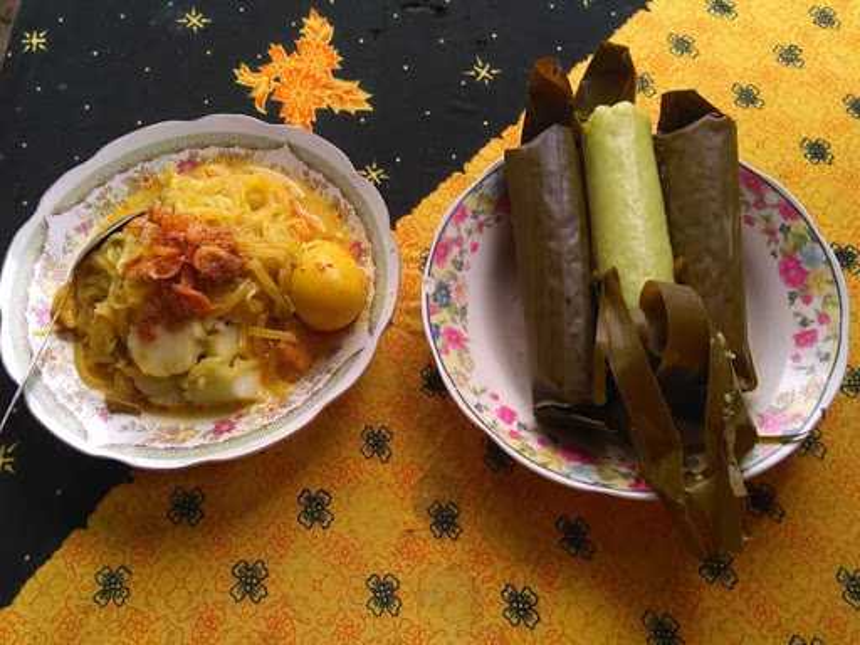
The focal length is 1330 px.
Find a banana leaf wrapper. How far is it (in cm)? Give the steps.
Location: (555, 256)
Edge pixels: (538, 61), (568, 424)
Apparent size = sqrt((568 - 538)**2 + (424 - 61)**2) = 364 px
Actual size ~ 17.5 cm
Distance from the camera = focal length * actual size / apparent size = 1330 * 17.5 / 364 = 63.9 cm
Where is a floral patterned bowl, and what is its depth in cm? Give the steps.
Location: (499, 331)
Edge pixels: (425, 331), (845, 331)
Apparent size = 845 - 425 = 420 px
Actual size ~ 20.4 cm
Distance from the camera = focal length * actual size / apparent size = 1330 * 20.4 / 420 = 64.6 cm
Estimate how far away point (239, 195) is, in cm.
67.3
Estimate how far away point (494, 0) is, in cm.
77.2
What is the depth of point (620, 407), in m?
0.62
